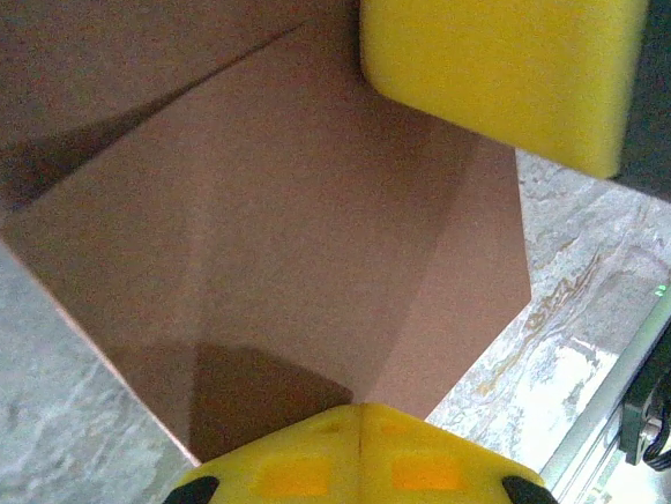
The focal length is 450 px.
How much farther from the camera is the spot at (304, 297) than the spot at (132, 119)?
0.024 m
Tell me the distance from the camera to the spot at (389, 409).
0.085 m
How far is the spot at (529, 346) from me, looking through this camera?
0.145 m
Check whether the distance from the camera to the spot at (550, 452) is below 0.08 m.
No
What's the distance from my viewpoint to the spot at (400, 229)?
0.090 m
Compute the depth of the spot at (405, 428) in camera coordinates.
0.078 m
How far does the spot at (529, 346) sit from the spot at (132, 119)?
0.134 m
